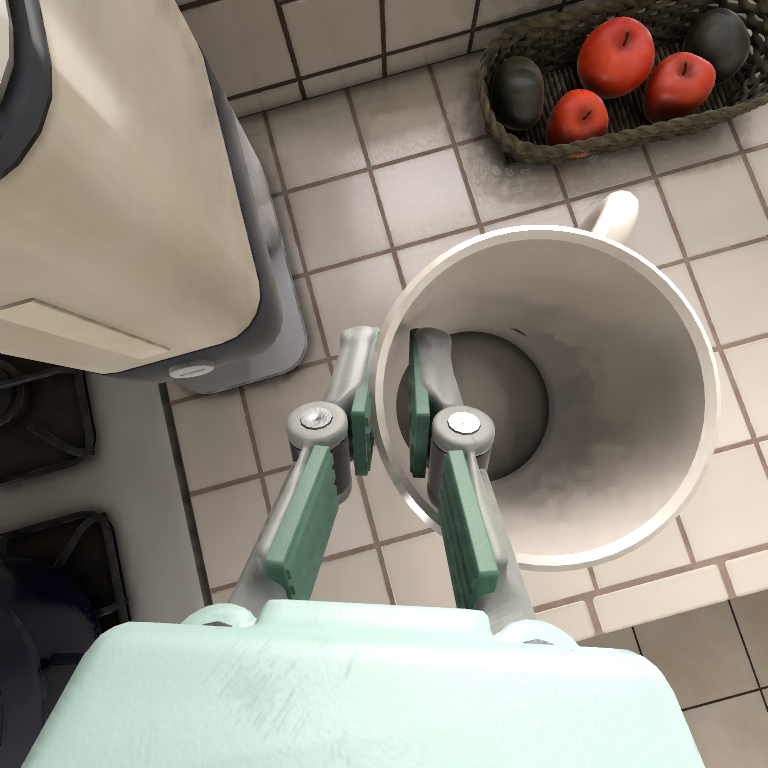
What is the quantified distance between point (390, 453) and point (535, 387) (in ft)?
0.449

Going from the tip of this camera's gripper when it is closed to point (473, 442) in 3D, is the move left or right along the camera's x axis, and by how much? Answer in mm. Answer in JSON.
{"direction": "right", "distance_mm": 17}

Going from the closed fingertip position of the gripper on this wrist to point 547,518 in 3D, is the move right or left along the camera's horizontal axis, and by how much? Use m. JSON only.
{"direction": "right", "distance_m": 0.051}

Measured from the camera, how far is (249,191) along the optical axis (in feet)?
1.313

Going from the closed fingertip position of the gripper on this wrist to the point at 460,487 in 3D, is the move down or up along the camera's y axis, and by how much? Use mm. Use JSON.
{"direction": "down", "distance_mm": 22}

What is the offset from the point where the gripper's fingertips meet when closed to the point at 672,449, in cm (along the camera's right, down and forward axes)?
(7.8, 1.9, -1.7)

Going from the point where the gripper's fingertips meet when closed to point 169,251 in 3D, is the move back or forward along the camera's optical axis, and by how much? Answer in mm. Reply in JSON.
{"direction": "forward", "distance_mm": 78}

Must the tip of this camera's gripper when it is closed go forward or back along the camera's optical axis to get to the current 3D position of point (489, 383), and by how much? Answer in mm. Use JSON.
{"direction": "forward", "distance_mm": 88}

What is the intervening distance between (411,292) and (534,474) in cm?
12.2

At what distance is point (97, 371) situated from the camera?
0.326m

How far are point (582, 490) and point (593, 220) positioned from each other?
97 millimetres

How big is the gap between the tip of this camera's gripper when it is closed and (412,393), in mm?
21

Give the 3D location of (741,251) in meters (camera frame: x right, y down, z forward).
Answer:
(0.430, -0.159, 0.511)

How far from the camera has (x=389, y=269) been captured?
0.525m

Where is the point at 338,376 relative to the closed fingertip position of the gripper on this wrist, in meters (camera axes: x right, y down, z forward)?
(-0.016, -0.002, -0.017)

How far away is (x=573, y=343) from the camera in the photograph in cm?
17.4

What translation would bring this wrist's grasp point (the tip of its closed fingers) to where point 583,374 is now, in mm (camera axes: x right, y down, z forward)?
(80, -4, 42)

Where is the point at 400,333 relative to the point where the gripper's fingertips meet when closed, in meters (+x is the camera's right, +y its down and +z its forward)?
(0.002, -0.015, -0.008)

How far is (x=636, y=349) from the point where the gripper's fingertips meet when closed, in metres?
0.079

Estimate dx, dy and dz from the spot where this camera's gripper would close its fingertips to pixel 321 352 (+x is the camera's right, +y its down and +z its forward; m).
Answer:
(-0.079, -0.038, 0.379)
